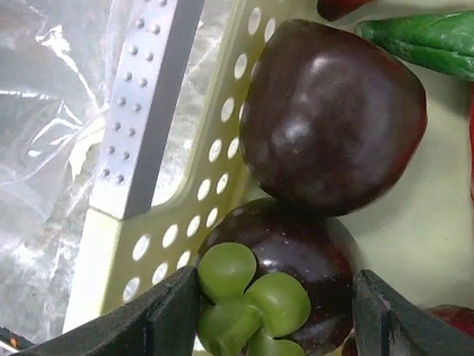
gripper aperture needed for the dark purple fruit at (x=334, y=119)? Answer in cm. 5.2 centimeters
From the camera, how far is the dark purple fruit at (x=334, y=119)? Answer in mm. 120 millimeters
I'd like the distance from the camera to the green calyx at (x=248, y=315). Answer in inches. 5.2 inches
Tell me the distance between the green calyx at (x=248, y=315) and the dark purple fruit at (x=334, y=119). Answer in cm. 6.2 centimeters
